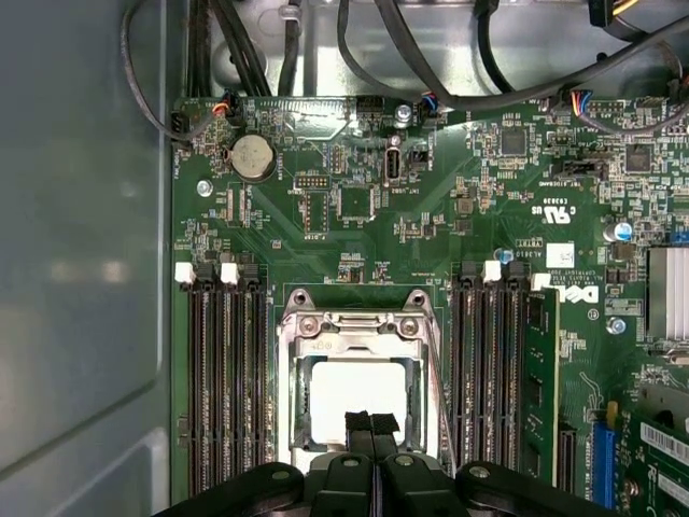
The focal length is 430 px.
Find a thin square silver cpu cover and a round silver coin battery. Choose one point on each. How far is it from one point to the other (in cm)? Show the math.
Thin square silver cpu cover: at (351, 341), depth ≈ 19.5 cm
Round silver coin battery: at (252, 157), depth ≈ 19.7 cm
Offset across the image ≈ 9.6 cm
Depth offset = 19.7 - 19.5 = 0.2 cm
Distance = √(offset across the image² + depth offset²) = √(9.6² + 0.2²) = 9.6 cm
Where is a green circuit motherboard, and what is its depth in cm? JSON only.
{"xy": [430, 227], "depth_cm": 20.0}
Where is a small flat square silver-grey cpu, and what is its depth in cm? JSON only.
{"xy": [355, 392], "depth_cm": 19.3}
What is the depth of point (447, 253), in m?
0.201
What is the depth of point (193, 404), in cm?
20.1
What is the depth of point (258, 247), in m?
0.203
